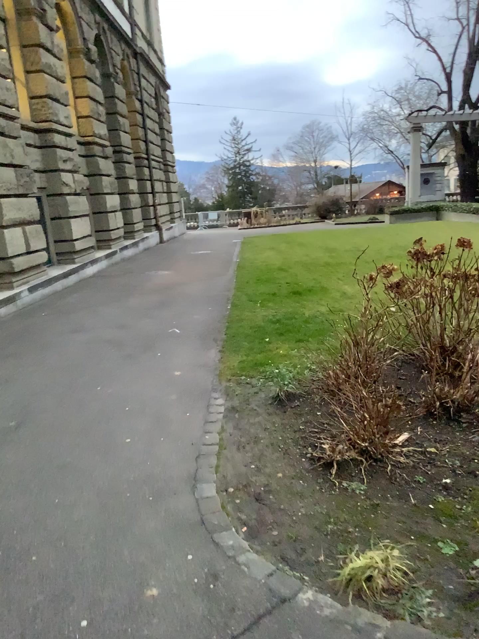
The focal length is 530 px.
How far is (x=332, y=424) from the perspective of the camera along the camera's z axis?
3.38 metres

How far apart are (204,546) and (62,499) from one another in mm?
937

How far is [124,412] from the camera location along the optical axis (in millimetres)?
4047

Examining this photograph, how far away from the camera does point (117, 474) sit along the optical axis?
3.11 meters

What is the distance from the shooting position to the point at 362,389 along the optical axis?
333 cm

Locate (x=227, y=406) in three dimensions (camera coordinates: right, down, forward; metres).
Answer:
(-0.09, 0.72, 4.05)

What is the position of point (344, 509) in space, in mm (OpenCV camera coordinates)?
(516, 959, 2590)

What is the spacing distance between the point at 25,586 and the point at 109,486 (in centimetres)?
79

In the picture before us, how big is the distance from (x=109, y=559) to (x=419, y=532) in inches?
54.7

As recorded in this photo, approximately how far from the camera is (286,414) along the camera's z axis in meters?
3.78

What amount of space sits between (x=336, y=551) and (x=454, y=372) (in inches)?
73.3

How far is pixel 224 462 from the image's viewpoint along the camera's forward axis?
3.20m

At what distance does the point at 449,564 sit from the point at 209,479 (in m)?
1.32

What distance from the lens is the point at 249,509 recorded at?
2689 mm

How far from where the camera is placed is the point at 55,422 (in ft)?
12.9

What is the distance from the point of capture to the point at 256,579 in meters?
2.18

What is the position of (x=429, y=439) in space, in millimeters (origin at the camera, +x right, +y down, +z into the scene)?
(1138, 756, 3168)
